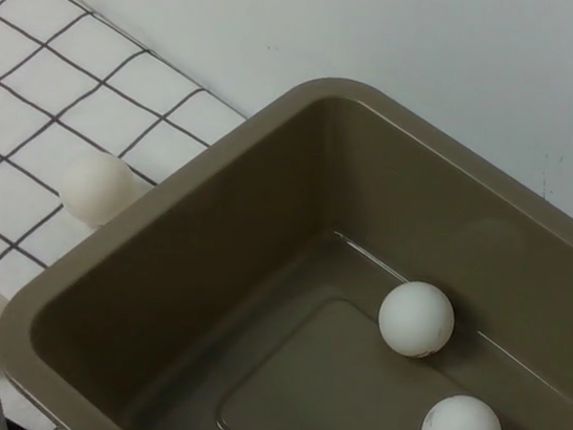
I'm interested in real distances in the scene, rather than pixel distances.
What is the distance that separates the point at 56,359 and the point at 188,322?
0.089m

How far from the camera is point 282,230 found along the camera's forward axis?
1.756 ft

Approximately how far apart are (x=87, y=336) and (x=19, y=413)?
0.070 m

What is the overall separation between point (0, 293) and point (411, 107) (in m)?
0.241

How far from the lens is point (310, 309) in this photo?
0.533 m

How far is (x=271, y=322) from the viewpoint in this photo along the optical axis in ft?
1.732

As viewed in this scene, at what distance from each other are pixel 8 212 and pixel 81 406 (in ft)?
0.678

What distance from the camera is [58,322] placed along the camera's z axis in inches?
17.21

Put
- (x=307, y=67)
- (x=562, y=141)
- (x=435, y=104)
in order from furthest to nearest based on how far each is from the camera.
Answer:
(x=307, y=67), (x=435, y=104), (x=562, y=141)

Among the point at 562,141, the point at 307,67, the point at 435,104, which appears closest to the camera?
the point at 562,141

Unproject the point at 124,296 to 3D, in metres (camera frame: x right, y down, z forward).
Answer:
(-0.075, 0.039, 0.464)

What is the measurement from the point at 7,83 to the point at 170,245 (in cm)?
22.4

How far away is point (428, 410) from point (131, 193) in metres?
0.209

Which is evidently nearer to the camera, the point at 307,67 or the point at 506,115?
the point at 506,115

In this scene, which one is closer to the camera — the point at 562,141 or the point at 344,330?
the point at 562,141

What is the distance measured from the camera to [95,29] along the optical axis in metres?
0.672

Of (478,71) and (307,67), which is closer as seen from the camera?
(478,71)

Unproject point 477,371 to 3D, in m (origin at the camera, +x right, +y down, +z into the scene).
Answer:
(0.103, 0.086, 0.508)

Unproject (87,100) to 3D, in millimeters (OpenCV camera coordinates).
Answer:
(-122, -70, 630)

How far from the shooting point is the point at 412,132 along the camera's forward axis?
1.610ft

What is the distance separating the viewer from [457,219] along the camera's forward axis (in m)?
0.495

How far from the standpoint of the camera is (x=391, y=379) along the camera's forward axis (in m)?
0.505

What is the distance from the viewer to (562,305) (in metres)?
0.472
